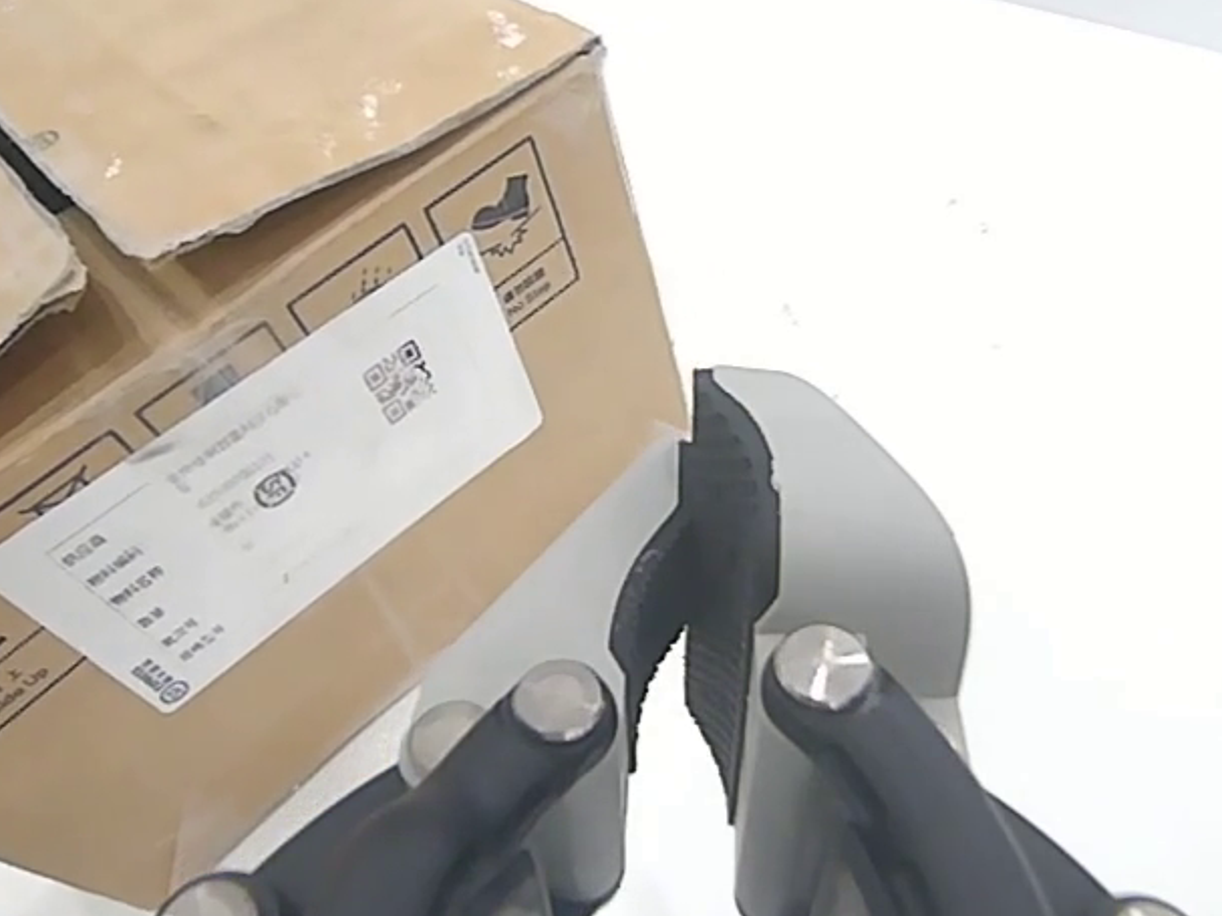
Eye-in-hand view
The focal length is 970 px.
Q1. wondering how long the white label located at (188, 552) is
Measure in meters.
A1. 0.127

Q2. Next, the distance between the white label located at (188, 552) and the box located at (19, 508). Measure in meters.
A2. 0.040

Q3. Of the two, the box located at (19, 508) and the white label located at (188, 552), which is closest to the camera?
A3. box

